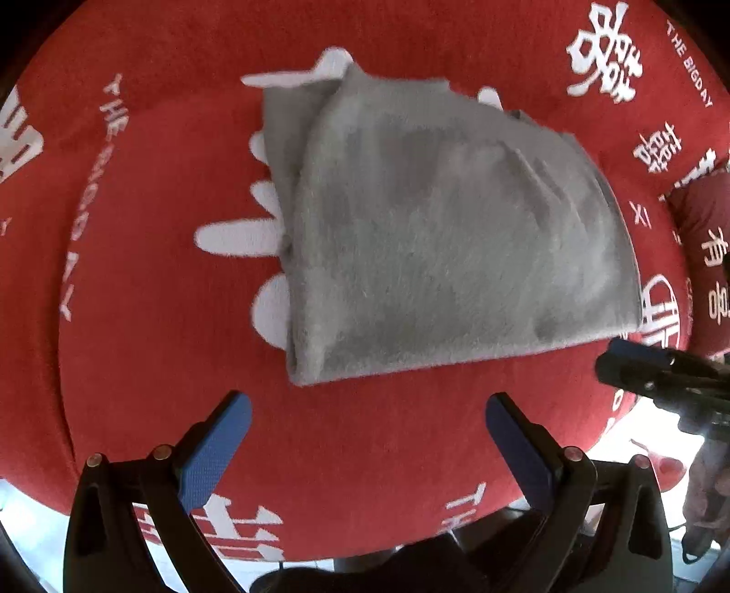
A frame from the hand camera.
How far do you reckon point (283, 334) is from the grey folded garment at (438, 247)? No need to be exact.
~12 cm
